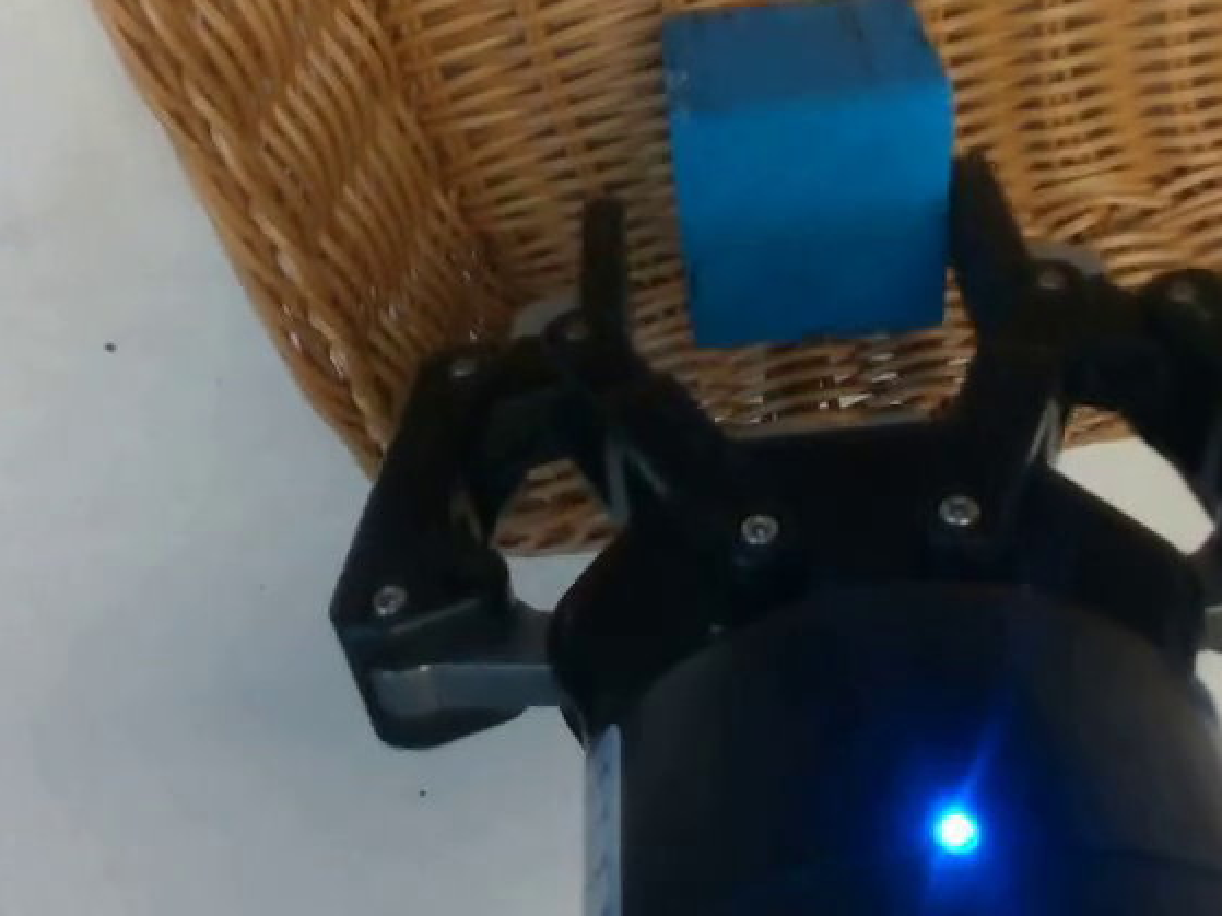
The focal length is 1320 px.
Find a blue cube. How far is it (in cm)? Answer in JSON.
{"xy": [809, 106], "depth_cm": 23.3}
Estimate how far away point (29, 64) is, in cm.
30.3
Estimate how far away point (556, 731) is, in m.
0.424
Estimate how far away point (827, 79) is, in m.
0.239
